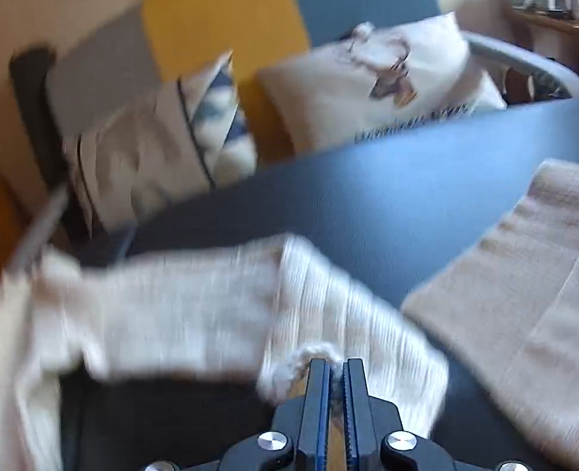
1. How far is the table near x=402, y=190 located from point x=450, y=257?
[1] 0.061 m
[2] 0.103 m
[2]
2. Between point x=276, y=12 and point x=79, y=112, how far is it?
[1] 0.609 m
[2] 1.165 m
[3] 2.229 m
[1]
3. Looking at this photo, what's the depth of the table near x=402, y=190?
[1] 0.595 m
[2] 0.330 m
[2]
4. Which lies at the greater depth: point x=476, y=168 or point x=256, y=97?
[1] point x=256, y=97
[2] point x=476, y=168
[1]
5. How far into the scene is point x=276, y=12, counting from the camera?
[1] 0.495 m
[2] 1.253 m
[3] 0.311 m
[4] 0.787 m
[4]
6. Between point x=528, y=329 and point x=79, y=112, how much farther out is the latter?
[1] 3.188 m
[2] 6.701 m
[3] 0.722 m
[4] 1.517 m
[3]
